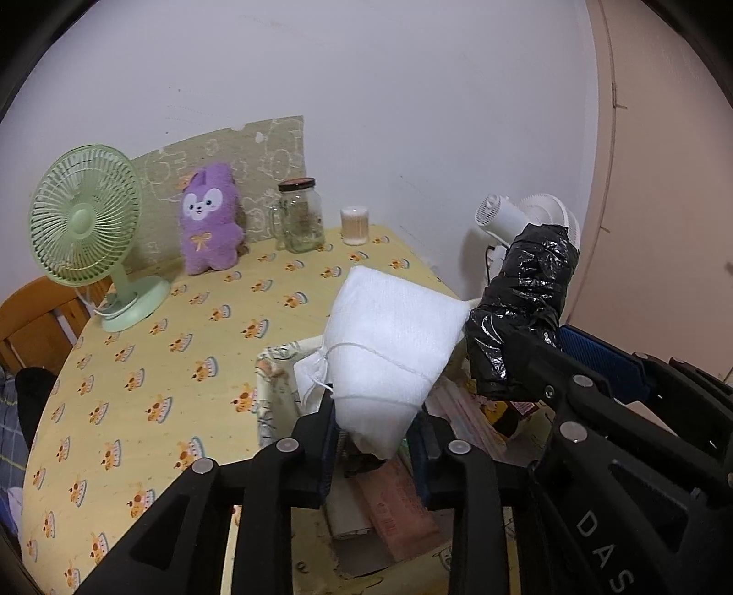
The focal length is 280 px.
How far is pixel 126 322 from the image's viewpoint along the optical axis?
0.36 metres

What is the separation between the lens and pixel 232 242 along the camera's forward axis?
1.591 feet

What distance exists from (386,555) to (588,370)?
167 mm

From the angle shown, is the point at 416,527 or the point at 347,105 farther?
the point at 347,105

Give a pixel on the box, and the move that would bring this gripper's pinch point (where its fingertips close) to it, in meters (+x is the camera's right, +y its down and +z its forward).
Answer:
(274, 389), offset (-0.057, 0.007, 0.031)

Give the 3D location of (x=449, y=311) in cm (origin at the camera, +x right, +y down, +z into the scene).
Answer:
(3.6, -0.4, 12.3)

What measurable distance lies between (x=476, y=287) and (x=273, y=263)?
680mm

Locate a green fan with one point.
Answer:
[87, 219]

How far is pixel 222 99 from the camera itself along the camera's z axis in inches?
15.13

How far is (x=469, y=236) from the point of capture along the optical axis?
2.552ft

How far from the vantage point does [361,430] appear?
88 mm

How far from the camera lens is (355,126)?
0.51 metres

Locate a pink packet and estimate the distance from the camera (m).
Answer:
(403, 508), 0.154 m

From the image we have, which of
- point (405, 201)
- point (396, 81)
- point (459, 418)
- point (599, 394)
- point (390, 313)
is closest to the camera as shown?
point (599, 394)

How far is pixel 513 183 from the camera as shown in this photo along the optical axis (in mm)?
706

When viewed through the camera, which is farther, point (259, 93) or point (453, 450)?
point (259, 93)

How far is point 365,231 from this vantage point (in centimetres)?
54.7

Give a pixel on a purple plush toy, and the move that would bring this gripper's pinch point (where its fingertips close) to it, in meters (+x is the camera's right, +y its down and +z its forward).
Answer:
(209, 219), offset (-0.301, -0.224, 0.314)

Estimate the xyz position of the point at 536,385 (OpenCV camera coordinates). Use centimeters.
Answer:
(5.7, 2.2, 8.2)

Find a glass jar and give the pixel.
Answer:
(300, 214)

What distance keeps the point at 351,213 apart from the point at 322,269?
13.9cm

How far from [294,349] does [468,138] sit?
0.72m
